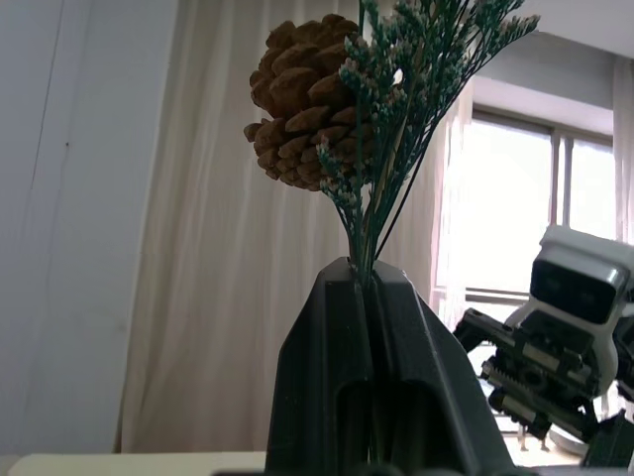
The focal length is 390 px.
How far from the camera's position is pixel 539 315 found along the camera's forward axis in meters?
0.203

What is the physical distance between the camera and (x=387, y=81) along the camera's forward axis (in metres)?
0.084

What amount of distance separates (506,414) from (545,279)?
72mm

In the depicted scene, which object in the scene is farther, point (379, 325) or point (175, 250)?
point (175, 250)

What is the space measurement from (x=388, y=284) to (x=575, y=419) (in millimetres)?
174

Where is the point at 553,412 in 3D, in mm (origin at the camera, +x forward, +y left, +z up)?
(189, -116, -85)

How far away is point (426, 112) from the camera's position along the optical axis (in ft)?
0.280

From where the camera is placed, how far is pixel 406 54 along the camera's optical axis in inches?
3.24

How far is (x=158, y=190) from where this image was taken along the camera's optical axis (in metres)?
1.091

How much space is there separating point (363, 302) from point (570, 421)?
176 mm

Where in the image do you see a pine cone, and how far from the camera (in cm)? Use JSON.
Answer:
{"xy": [302, 98], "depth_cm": 9.7}

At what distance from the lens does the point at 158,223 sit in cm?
109.4

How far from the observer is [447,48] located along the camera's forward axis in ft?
0.265

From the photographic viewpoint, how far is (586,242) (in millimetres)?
194

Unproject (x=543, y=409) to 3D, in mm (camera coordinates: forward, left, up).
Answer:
(190, -112, -84)

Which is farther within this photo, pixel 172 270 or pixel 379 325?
pixel 172 270

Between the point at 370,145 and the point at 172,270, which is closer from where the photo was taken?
the point at 370,145

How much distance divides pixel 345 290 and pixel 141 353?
1154 millimetres
